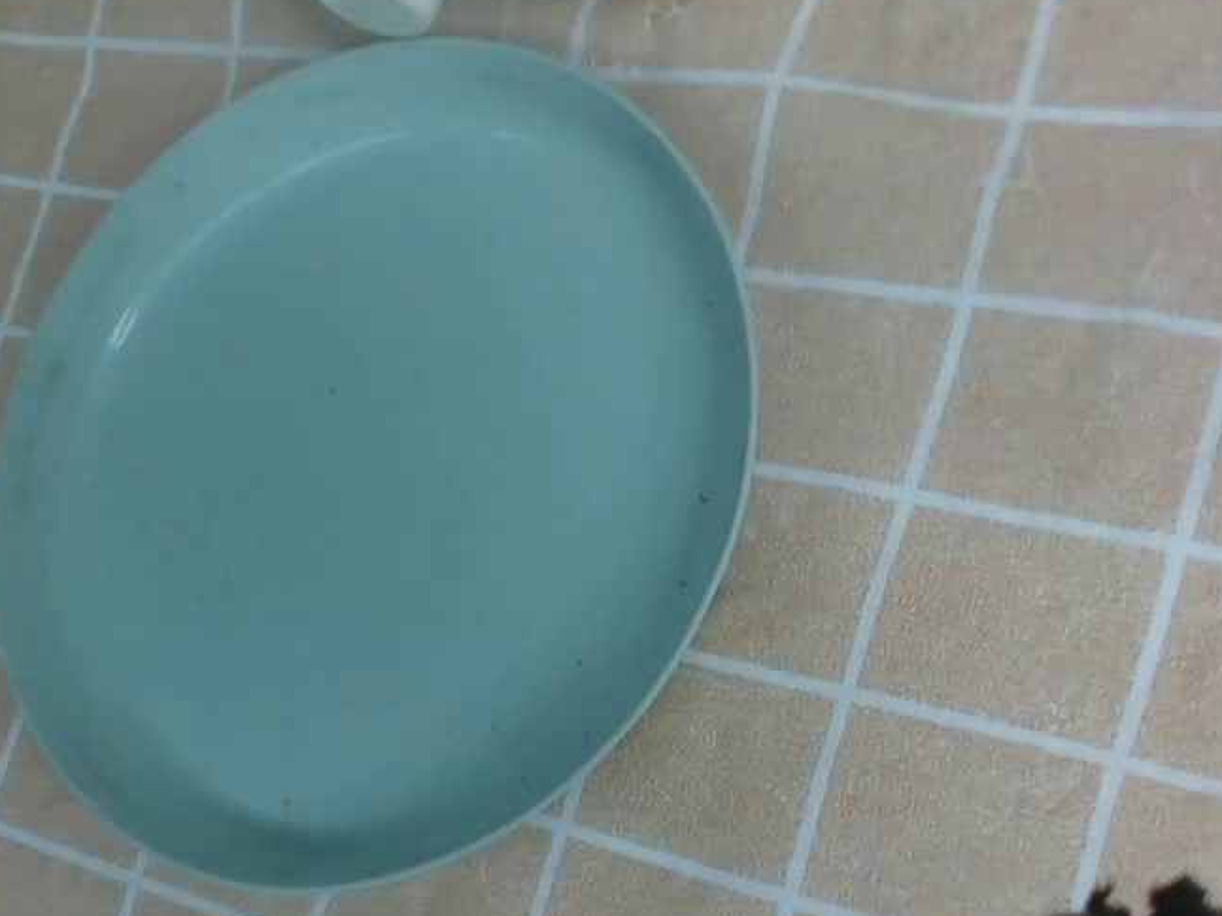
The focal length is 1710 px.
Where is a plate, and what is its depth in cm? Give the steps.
Position in the image: (384, 408)
Endpoints: (174, 862), (570, 70)
Size in pixels = sqrt((570 - 174)**2 + (862 - 70)**2) = 885 px
True size ~ 18.8 cm
Distance from the camera = focal length * true size / size in pixels = 1710 * 18.8 / 885 = 36.3 cm
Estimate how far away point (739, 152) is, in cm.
35.7
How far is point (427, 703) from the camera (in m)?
0.36
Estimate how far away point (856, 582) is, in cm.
32.5
